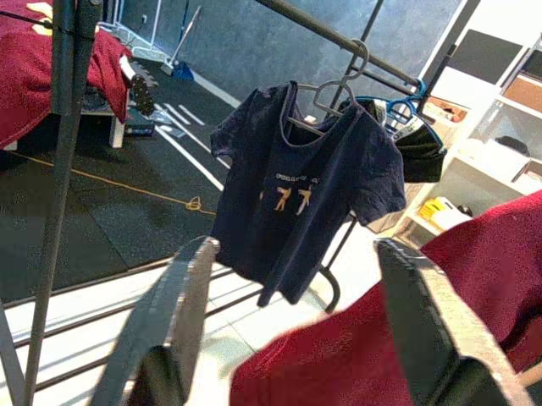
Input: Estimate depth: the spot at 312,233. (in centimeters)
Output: 83.1
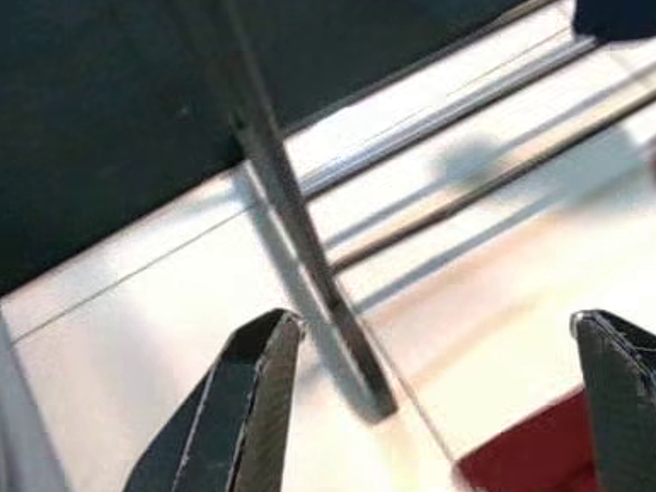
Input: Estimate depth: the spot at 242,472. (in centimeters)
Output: 7.7
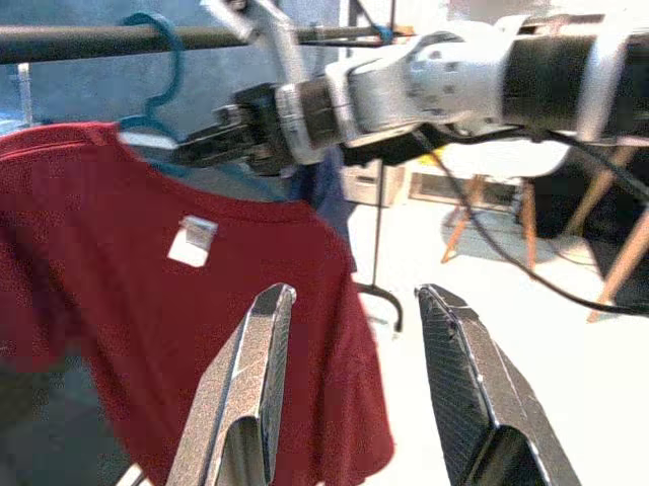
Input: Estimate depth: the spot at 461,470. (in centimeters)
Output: 7.4
